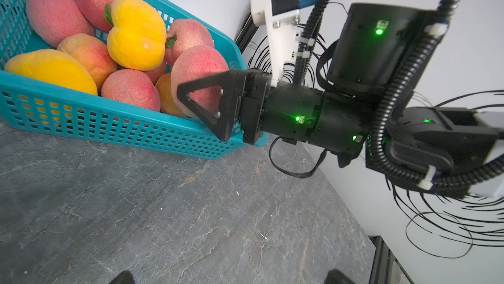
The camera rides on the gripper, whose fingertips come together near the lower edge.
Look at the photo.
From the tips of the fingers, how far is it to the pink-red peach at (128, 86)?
around 0.251 meters
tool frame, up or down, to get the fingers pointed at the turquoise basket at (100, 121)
up
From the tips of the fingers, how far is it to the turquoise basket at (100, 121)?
around 0.215 meters
